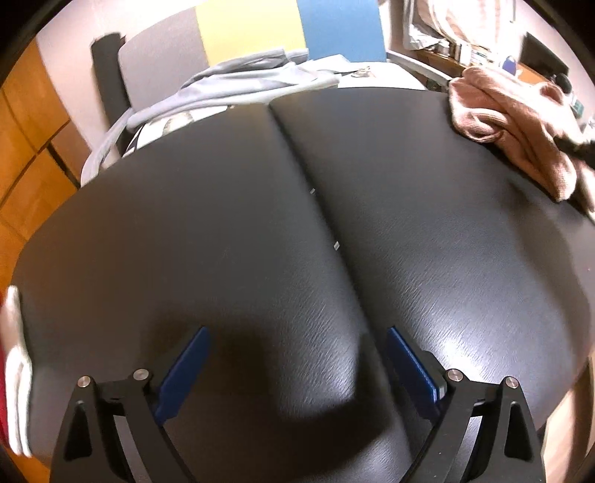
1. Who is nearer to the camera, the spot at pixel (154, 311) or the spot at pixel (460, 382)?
the spot at pixel (460, 382)
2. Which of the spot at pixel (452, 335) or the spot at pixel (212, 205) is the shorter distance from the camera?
the spot at pixel (452, 335)
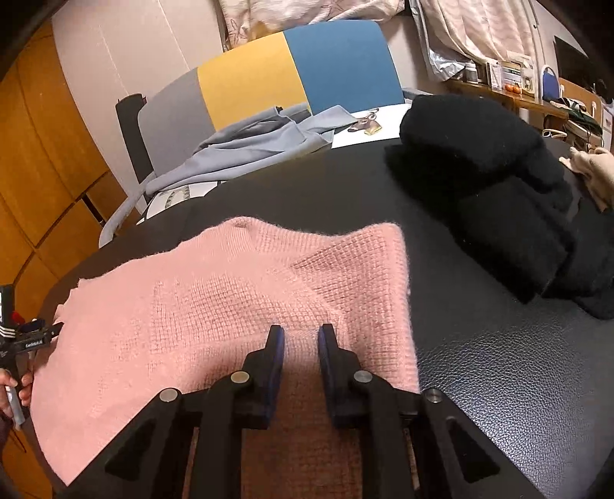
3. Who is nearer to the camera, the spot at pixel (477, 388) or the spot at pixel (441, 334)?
the spot at pixel (477, 388)
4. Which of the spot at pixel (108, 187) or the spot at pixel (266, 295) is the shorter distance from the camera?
the spot at pixel (266, 295)
